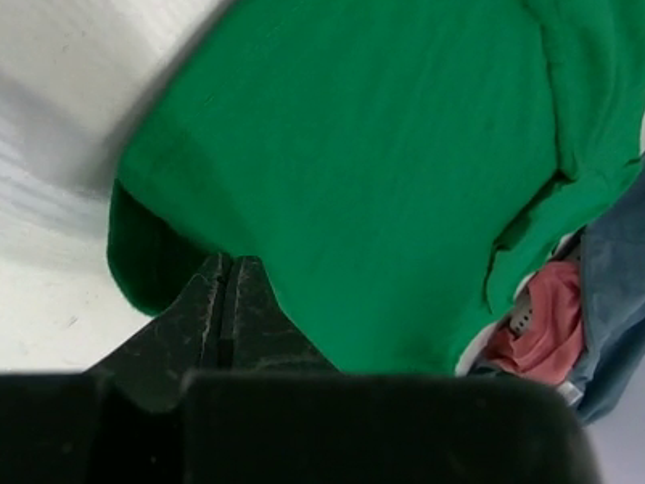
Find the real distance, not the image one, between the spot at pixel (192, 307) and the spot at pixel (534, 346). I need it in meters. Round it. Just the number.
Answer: 0.74
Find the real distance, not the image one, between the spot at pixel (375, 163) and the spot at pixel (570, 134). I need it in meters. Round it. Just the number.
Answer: 0.22
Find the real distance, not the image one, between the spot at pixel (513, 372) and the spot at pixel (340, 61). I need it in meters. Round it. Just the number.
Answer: 0.70
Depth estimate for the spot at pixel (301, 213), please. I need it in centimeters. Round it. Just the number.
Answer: 24
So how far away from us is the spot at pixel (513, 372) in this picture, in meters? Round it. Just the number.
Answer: 0.83
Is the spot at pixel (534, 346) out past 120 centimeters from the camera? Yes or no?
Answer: No
